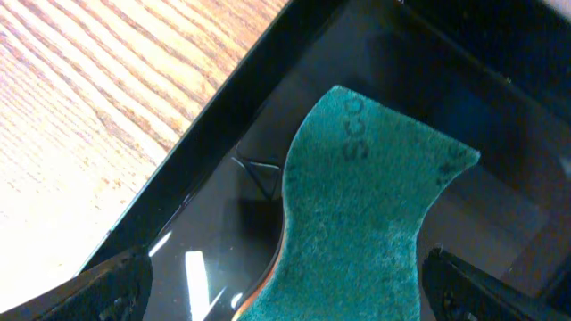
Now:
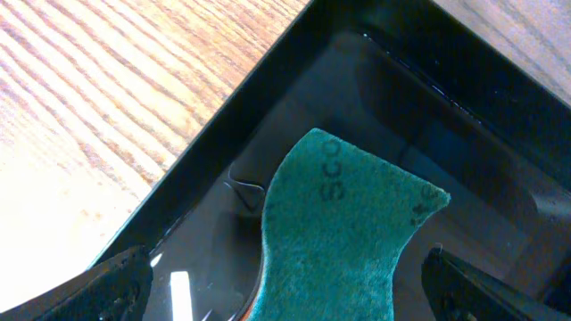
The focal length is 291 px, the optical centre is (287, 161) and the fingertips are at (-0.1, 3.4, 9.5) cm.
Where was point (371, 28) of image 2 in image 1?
out of view
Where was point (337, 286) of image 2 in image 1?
[360, 247]
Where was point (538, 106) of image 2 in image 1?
out of view
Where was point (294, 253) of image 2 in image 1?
[317, 214]
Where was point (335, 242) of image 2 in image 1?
[358, 202]
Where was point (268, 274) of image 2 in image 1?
[290, 236]
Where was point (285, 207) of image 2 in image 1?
[306, 168]
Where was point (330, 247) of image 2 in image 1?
[353, 208]
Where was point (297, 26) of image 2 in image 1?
out of view
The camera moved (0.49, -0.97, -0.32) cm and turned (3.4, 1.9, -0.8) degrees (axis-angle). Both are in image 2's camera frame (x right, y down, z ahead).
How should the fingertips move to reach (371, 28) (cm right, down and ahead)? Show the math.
Same point in image 1: out of view, so can't triangulate
Depth ≈ 15.2 cm
Right of the camera = (x − centre x) × depth / focal length = (371 − 287) × 15.2 / 291 = 4.4 cm
Down from the camera = (y − centre y) × depth / focal length = (28 − 161) × 15.2 / 291 = -6.9 cm
Offset = (right, down, depth) − fingertips = (4.4, -6.9, 15.2) − (-0.1, 3.4, 9.5) = (4.5, -10.3, 5.7) cm
Between the fingers? no
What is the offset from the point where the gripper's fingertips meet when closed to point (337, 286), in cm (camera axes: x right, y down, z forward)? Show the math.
Same point in image 1: (360, 247)
Lens distortion: small
Corrected for the turn = (360, 247) rotated by (-3.4, -1.9, 0.8) degrees = (350, 266)
Disparity in y = 266 − 286 = -20 px
Pixels from centre = 266 − 161 = 105 px
Depth = (focal length × move down − pixels from centre × move ahead) / disparity = (291 × (-0.97) − 105 × (-0.32)) / (-20) = (-282.27 − (-33.6)) / (-20) = -248.67 / (-20) = 12.4 cm
Right of the camera = (x − centre x) × depth / focal length = (337 − 287) × 12.4 / 291 = 2.1 cm
Down from the camera = (y − centre y) × depth / focal length = (286 − 161) × 12.4 / 291 = 5.3 cm
Offset = (right, down, depth) − fingertips = (2.1, 5.3, 12.4) − (-0.1, 3.4, 9.5) = (2.2, 1.9, 2.9) cm
Between the fingers? no
